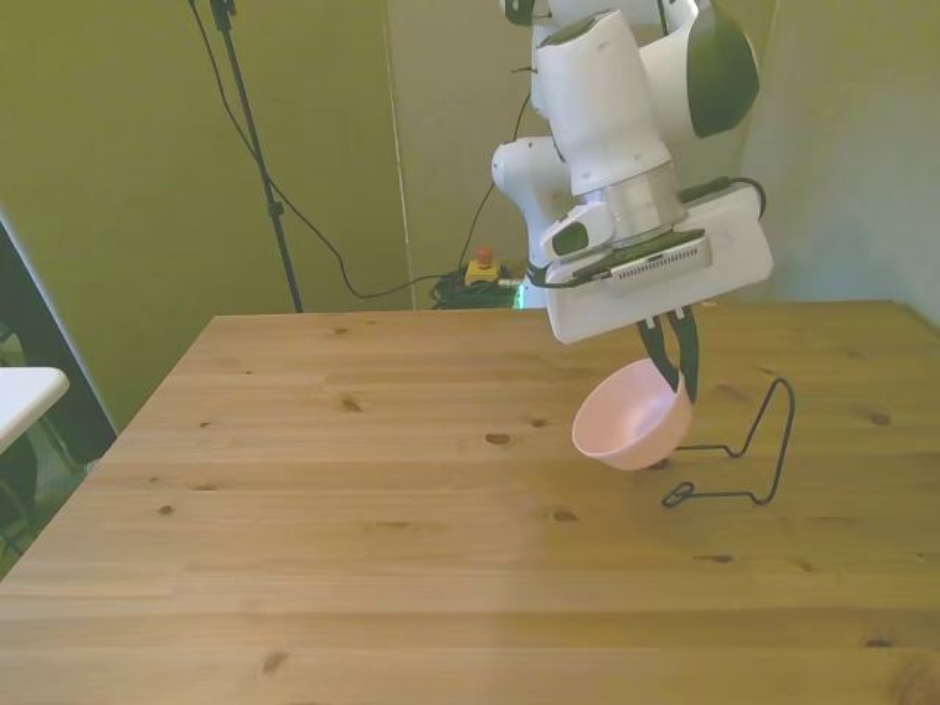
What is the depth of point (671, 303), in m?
0.52
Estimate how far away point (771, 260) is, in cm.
49.5
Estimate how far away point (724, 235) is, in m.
0.50
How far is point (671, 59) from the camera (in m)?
0.50
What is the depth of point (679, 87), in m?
0.50
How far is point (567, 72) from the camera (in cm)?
45.1
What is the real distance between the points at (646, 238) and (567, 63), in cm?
15.2
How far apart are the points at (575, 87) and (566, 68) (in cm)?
1.6
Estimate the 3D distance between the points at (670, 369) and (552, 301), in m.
0.13
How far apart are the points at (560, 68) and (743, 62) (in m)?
0.16
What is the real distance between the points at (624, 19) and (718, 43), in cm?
20.3
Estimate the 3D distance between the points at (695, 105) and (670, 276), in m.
0.15
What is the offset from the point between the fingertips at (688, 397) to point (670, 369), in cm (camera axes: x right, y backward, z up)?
-2.3, 1.8, 2.7
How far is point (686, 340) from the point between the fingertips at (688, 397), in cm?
6.2
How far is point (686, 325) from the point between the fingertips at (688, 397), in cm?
7.6
